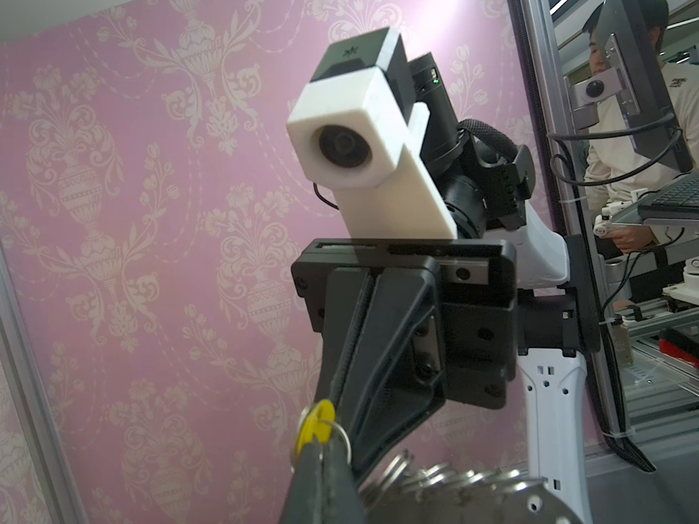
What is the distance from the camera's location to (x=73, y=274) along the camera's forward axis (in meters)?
0.644

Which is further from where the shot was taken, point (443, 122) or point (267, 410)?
point (267, 410)

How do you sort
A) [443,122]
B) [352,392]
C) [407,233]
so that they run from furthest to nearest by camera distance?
1. [443,122]
2. [407,233]
3. [352,392]

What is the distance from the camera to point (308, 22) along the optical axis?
60.0 centimetres

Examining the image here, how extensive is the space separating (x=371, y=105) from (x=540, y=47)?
620 mm

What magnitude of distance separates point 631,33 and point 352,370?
0.520m

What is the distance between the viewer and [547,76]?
595mm

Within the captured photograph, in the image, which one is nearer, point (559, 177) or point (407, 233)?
point (407, 233)

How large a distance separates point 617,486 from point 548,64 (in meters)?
0.631

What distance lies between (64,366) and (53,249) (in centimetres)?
20.8

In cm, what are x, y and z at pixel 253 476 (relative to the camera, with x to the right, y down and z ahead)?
(-18.7, 38.2, 70.4)

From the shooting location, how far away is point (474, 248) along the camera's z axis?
16.3cm

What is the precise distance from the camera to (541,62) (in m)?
0.592

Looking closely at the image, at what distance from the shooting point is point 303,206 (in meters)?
0.644

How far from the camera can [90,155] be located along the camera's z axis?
618mm

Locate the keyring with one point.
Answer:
[315,427]

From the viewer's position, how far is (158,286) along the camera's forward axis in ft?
2.147

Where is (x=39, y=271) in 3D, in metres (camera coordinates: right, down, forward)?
(-0.576, 0.016, 0.640)
